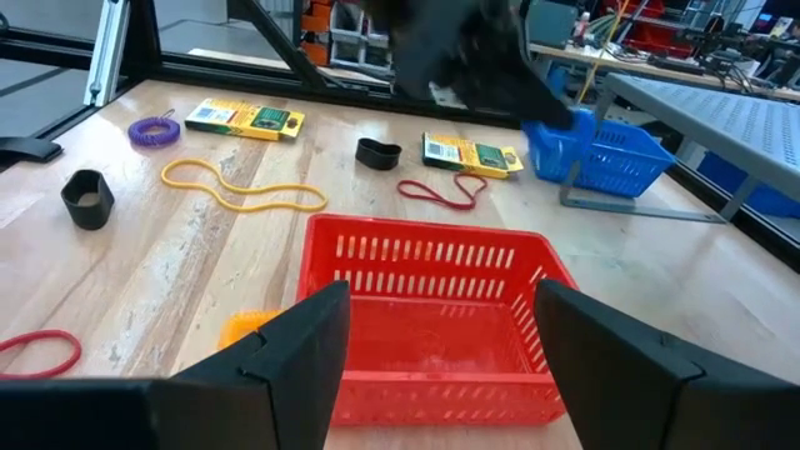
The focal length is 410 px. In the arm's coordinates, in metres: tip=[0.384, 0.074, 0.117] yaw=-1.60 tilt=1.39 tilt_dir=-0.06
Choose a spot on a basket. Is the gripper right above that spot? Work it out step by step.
Basket: at (430, 311)
Going straight down, the gripper lands: below the picture
Error right in the picture: about 0.024 m
Error up in the picture: about 0.119 m
Picture right, in the arm's axes = (cos(yaw), sin(yaw)) = (cos(-1.60), sin(-1.60)) = (-0.029, -1.000)
Picture up, in the arm's axes = (-sin(yaw), cos(yaw)) = (1.000, -0.029)
Move = error right * picture right + error up * picture up = 0.024 * (-0.029, -1.000) + 0.119 * (1.000, -0.029) = (0.118, -0.027) m
Target = tip + move = (0.384, 0.074) + (0.118, -0.027) = (0.502, 0.047) m
Length of the move = sqrt(0.118^2 + (-0.027)^2) = 0.121 m
Lined up (within 0.02 m)? 0.121 >= 0.02, so no
